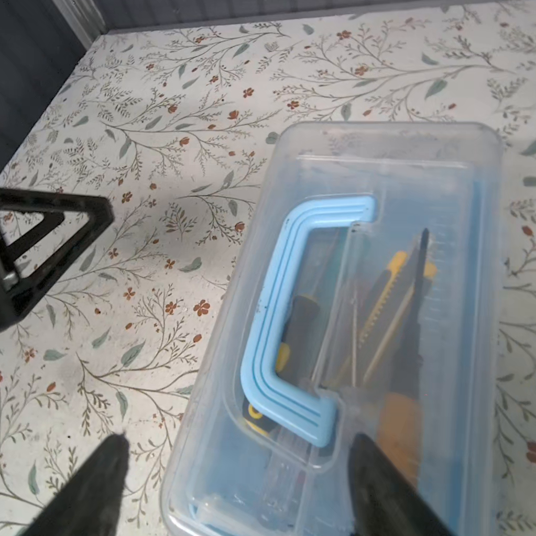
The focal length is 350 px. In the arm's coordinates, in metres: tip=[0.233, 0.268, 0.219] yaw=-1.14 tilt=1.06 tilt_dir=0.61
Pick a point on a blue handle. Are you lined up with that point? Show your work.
Blue handle: pixel (306, 413)
Where the gripper would land, going straight down: (320, 478)
Offset right in the image ≈ 0.009 m, ignoring height (the point only appears left of the landing spot because of the viewpoint)
Offset up in the image ≈ 0.024 m
Image right, in the arm's axes = (cos(yaw), sin(yaw)) = (cos(-1.14), sin(-1.14)) = (0.418, -0.909)
Image up, in the arm's axes = (-sin(yaw), cos(yaw)) = (0.909, 0.418)
Move = offset right * image right + offset up * image up = 0.009 * (0.418, -0.909) + 0.024 * (0.909, 0.418) = (0.026, 0.002) m
Target = tip + move = (0.233, 0.268) + (0.026, 0.002) = (0.259, 0.270) m
Length of the move = sqrt(0.026^2 + 0.002^2) = 0.026 m
Lined up (within 0.02 m)? 0.026 >= 0.02, so no
